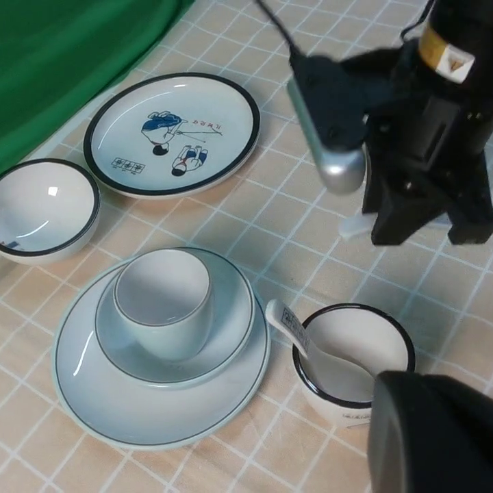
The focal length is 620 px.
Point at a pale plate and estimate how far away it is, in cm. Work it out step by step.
Location: (171, 137)
Endpoints: (83, 147), (259, 125)
Size in pixels = sqrt((259 - 83)**2 + (147 - 125)**2) = 177 px
Physical size ~ 18.7 cm
Distance = focal length * physical size / size in pixels = 620 * 18.7 / 177 = 65.5 cm
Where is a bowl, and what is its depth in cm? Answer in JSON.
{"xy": [40, 199], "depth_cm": 60.2}
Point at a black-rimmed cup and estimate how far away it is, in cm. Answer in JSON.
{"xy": [350, 327], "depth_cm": 44.3}
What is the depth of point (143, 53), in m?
0.782
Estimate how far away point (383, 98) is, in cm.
34.0
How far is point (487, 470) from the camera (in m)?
0.085
